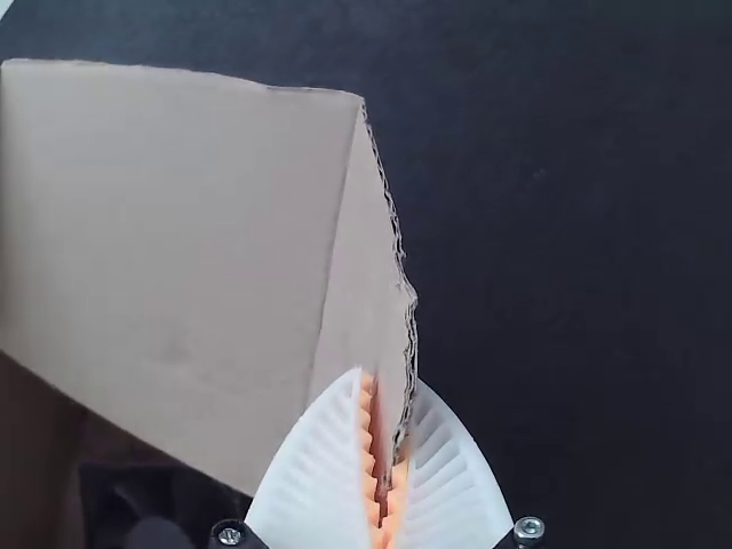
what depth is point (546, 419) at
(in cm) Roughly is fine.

26 cm

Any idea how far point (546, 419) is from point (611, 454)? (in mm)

35 mm

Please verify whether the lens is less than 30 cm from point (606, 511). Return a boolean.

True

